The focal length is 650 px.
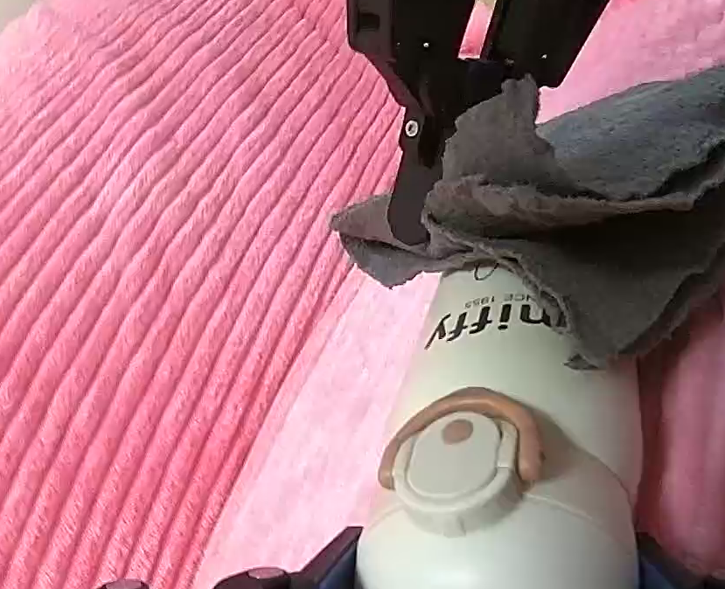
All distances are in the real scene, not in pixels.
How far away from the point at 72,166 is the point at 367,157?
266 millimetres

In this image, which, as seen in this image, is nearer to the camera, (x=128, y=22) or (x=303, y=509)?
(x=303, y=509)

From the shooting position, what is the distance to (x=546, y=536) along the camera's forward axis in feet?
0.360

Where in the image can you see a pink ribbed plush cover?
(58,260)

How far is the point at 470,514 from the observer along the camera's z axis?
0.368 feet

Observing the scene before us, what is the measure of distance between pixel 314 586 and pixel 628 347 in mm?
102

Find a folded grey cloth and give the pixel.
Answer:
(609, 190)

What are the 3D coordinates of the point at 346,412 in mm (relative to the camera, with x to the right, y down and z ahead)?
(-10, 68, 382)

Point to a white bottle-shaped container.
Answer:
(521, 435)

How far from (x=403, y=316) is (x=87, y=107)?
310 mm

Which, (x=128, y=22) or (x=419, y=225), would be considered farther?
(x=128, y=22)

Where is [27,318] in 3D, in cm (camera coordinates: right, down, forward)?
(-23.5, 0.6, 42.2)

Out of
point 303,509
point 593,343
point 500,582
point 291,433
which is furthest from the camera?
point 291,433

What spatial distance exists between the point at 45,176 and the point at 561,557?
1.525ft

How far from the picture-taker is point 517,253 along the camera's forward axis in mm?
176

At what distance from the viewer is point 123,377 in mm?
444

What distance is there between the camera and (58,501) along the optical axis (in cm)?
39.9

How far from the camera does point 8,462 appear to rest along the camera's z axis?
1.280 ft

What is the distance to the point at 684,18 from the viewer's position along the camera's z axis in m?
0.379

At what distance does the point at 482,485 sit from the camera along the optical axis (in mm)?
114
